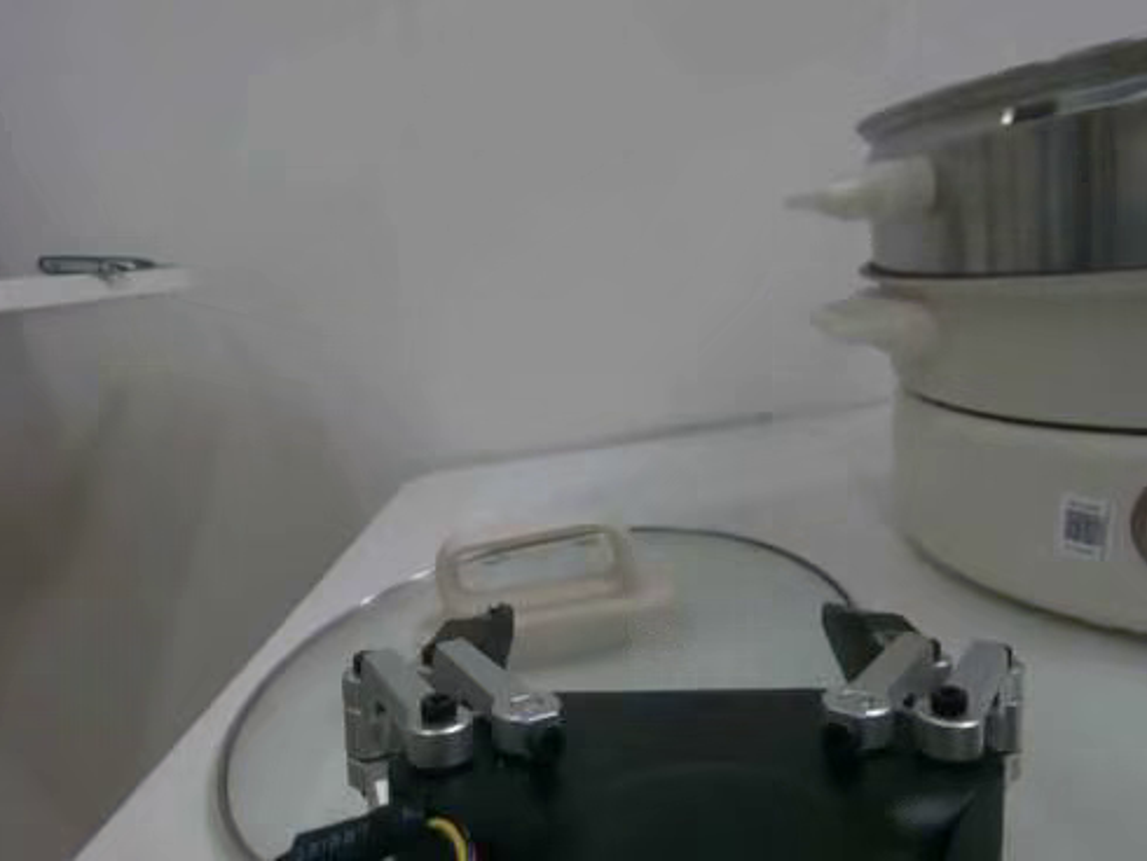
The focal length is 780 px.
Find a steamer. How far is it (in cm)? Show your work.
Pixel: (1138, 443)
Edge pixels: (1080, 52), (1080, 621)
Apparent span = 621 - 52 = 569 px
Physical span ≈ 20.5 cm
Distance = focal length × physical span / apparent span = 780 × 20.5 / 569 = 28.1 cm
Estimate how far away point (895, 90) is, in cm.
63.4
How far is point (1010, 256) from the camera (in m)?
0.286
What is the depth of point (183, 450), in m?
0.738
